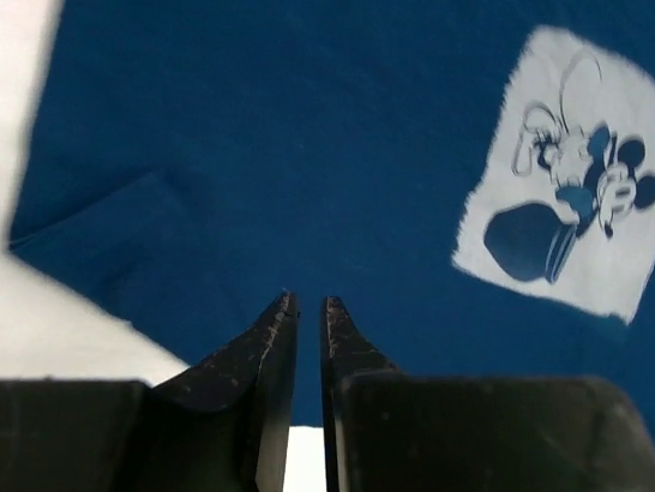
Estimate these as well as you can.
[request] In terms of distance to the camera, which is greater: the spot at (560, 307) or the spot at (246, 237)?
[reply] The spot at (560, 307)
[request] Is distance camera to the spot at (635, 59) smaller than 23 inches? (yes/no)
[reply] Yes
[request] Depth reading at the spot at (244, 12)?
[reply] 10.1 inches
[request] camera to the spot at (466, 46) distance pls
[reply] 11.6 inches
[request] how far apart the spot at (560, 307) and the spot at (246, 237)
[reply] 9.6 inches
